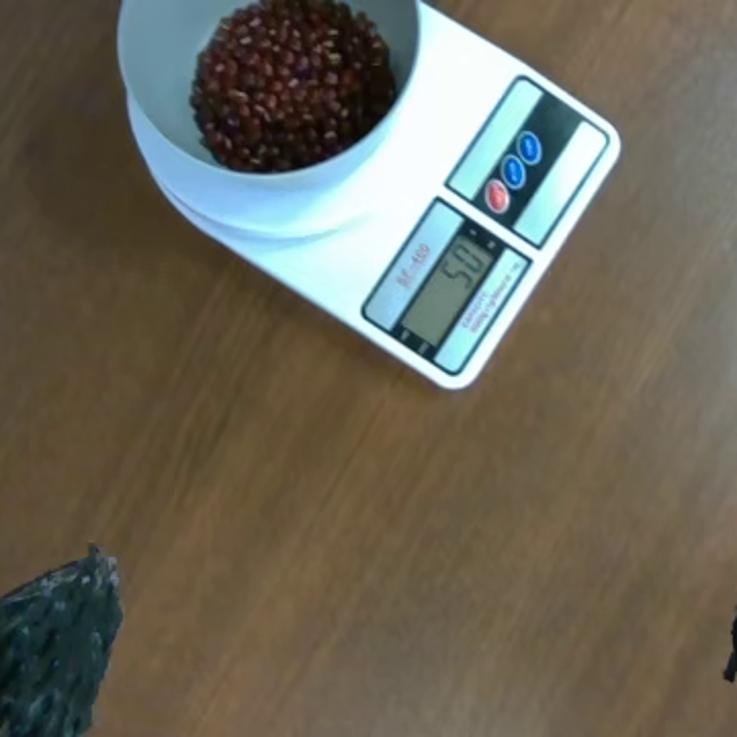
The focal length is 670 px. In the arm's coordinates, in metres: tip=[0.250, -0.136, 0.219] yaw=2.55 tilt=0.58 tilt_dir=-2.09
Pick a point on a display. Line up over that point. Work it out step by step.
Display: at (457, 277)
Going straight down, the gripper lands at: (456, 497)
Gap right in the picture ~ 0.000 m
Gap up in the picture ~ 0.104 m
Picture right, in the arm's axes = (cos(yaw), sin(yaw)) = (cos(2.55), sin(2.55)) = (-0.830, 0.558)
Picture up, in the arm's axes = (-sin(yaw), cos(yaw)) = (-0.558, -0.830)
Move = gap right * picture right + gap up * picture up = 0.000 * (-0.830, 0.558) + 0.104 * (-0.558, -0.830) = (-0.058, -0.086) m
Goal = tip + move = (0.250, -0.136) + (-0.058, -0.086) = (0.192, -0.222) m
Length of the move = sqrt((-0.058)**2 + (-0.086)**2) = 0.104 m
Lined up before moving (within 0.02 m)? 0.104 >= 0.02, so no
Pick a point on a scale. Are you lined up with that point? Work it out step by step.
Scale: at (447, 222)
Going straight down, the gripper lands at: (456, 497)
Gap right in the picture ~ -0.004 m
Gap up in the picture ~ 0.130 m
Picture right, in the arm's axes = (cos(yaw), sin(yaw)) = (cos(2.55), sin(2.55)) = (-0.830, 0.558)
Picture up, in the arm's axes = (-sin(yaw), cos(yaw)) = (-0.558, -0.830)
Move = gap right * picture right + gap up * picture up = -0.004 * (-0.830, 0.558) + 0.130 * (-0.558, -0.830) = (-0.069, -0.110) m
Goal = tip + move = (0.250, -0.136) + (-0.069, -0.110) = (0.181, -0.246) m
Length of the move = sqrt((-0.069)**2 + (-0.110)**2) = 0.130 m
Lined up (within 0.02 m)? 0.130 >= 0.02, so no
